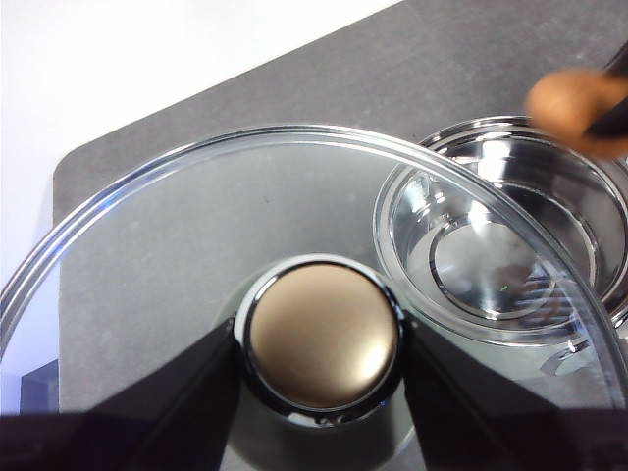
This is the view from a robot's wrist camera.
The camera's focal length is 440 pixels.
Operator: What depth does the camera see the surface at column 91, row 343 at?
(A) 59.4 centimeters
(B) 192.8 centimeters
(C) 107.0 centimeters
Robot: A
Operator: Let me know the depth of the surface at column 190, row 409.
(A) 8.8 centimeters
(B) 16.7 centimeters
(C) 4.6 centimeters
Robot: A
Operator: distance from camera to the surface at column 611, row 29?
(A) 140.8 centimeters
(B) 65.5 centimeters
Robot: B
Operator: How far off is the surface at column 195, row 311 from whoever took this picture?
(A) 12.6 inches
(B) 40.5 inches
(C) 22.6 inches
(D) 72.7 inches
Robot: C
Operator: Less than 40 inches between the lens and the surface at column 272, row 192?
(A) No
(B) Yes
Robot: B
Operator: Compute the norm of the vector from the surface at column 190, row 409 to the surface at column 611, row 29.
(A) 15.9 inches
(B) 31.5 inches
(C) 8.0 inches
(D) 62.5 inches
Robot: B
